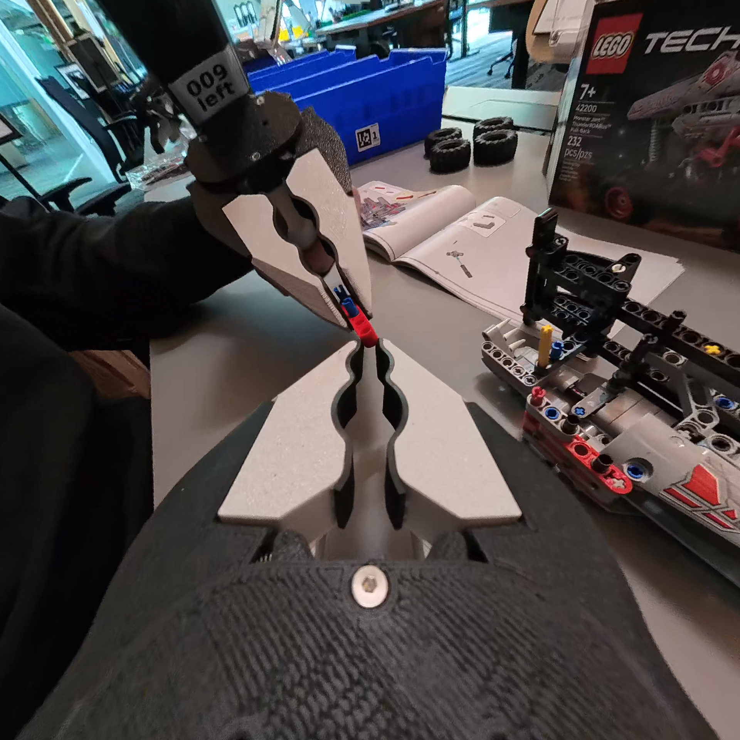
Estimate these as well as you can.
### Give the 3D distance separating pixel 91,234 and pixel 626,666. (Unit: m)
0.397m

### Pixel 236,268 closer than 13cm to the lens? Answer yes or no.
no

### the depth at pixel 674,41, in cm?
20.3cm

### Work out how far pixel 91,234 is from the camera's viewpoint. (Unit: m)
0.274m

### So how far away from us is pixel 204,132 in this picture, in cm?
18.6cm

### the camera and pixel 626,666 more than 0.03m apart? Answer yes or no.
yes

